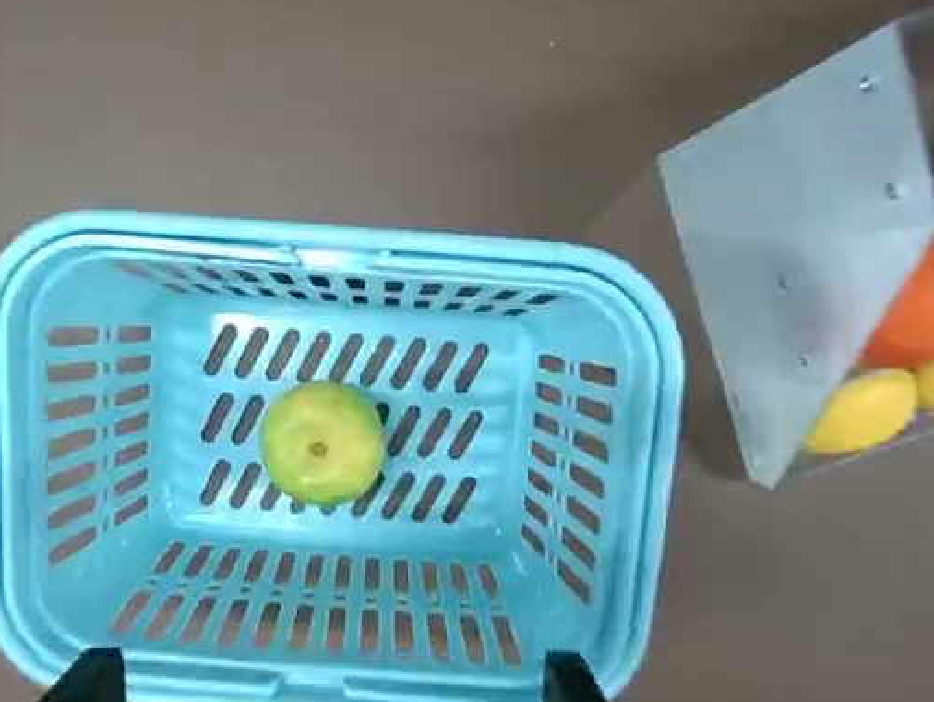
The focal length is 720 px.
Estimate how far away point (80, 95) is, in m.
0.47
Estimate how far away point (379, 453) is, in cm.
45.3
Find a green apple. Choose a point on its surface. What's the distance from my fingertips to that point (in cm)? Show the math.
Where the fingertips would meet: at (338, 662), depth ≈ 15.6 cm
Green apple: at (322, 429), depth ≈ 44.1 cm
Ahead = object depth − fingertip depth = 44.1 − 15.6 = 28.5 cm
Right of the fingertips ≈ -2.5 cm
Down from the fingertips ≈ -5.1 cm
Straight-line distance = √(ahead² + right² + down²) = √(28.5² + (-2.5)² + (-5.1)²) = 29.1 cm
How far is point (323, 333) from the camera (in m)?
0.50
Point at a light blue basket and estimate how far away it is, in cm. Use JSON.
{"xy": [517, 363], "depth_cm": 49.5}
